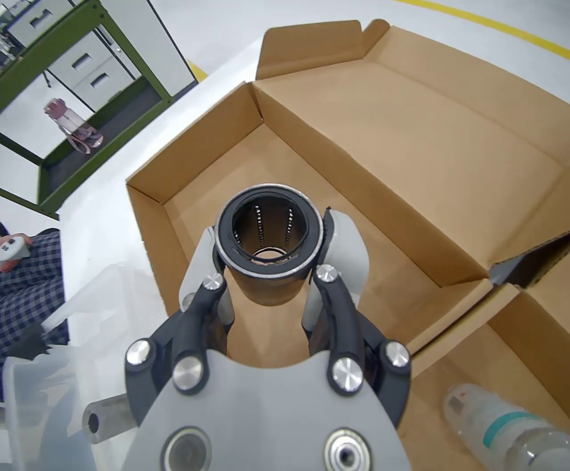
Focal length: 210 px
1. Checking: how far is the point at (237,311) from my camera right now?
0.232 m.
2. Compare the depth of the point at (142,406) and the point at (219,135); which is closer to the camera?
The point at (142,406).
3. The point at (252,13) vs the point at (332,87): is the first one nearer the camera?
No.
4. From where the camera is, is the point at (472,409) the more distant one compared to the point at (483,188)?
No.
